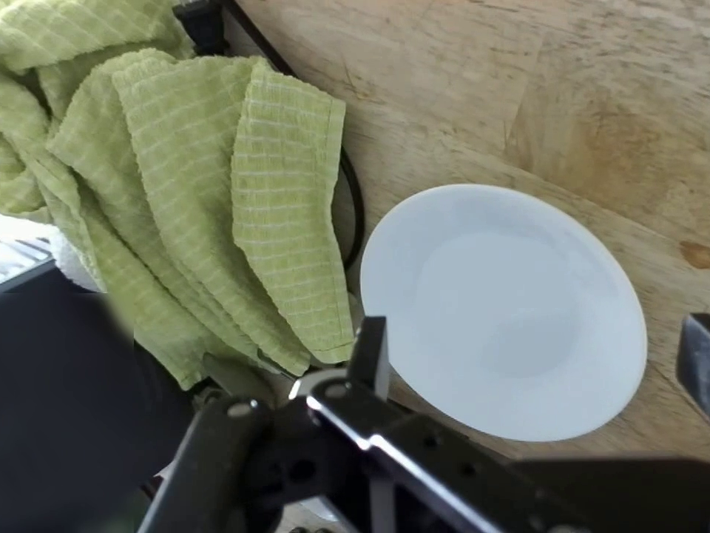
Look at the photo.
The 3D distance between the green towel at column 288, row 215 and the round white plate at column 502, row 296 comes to 13.8cm.
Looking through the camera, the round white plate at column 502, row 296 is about 31.6cm away.
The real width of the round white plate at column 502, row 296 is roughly 17.1cm.
